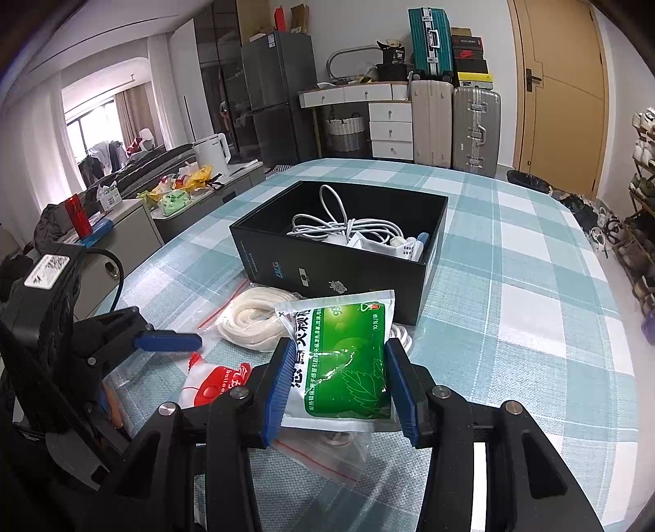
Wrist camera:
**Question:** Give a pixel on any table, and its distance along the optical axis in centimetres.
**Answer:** (512,311), 19.6 centimeters

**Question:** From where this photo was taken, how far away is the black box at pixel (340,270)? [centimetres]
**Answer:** 18.1 centimeters

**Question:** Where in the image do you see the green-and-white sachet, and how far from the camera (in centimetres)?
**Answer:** (346,356), 11.7 centimeters

